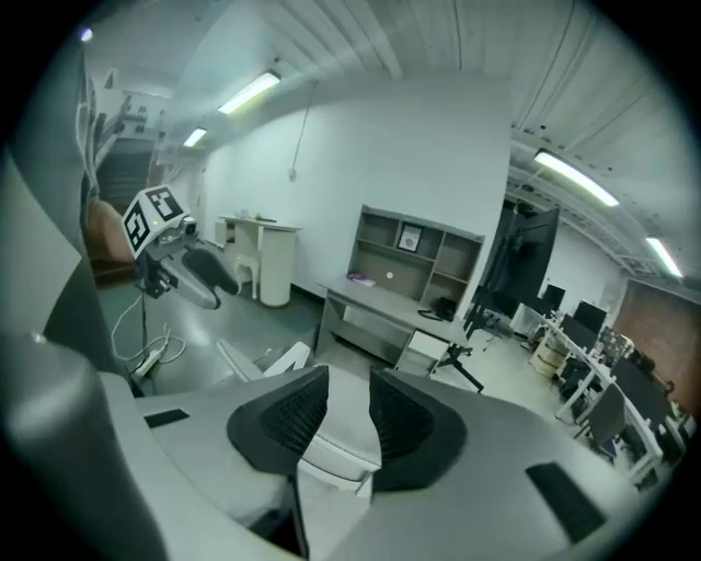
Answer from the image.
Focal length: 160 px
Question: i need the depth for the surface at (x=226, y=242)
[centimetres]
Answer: 152.6 cm

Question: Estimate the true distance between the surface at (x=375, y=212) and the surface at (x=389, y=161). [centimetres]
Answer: 45.8 cm

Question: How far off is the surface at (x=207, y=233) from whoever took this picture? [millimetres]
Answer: 3038 mm

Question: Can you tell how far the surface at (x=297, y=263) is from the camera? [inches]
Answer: 72.1 in

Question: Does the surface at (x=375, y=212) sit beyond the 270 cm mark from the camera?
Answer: no

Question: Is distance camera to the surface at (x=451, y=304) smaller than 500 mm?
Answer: no

